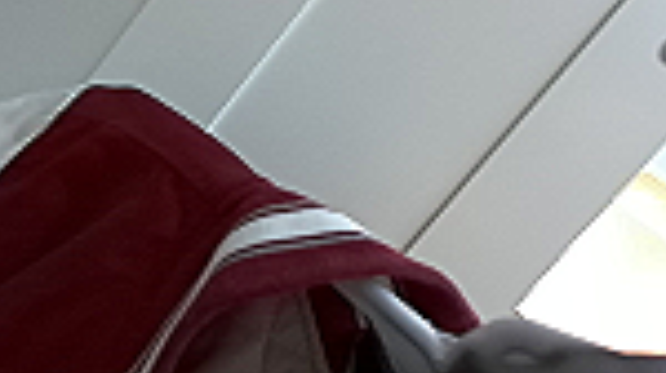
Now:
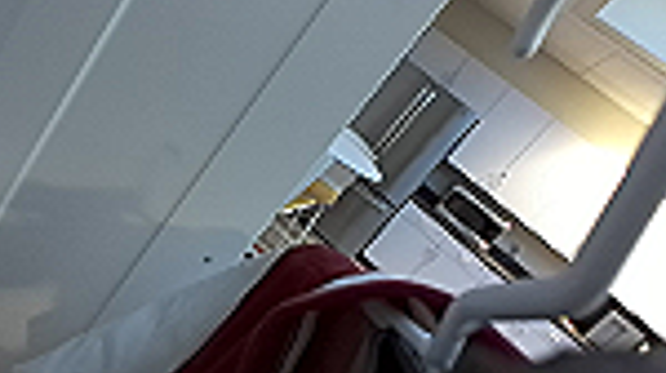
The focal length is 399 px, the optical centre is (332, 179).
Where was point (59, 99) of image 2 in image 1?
out of view
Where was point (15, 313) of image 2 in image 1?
out of view
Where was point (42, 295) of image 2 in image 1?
out of view
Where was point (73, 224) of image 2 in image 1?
out of view
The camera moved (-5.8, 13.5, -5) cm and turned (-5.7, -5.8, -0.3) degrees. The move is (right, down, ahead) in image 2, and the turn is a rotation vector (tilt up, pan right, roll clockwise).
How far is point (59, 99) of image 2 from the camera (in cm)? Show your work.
Match in image 1: out of view, so can't triangulate
Estimated depth ≈ 50.0 cm
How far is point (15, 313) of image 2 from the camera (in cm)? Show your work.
Match in image 1: out of view, so can't triangulate
Estimated depth ≈ 57.5 cm
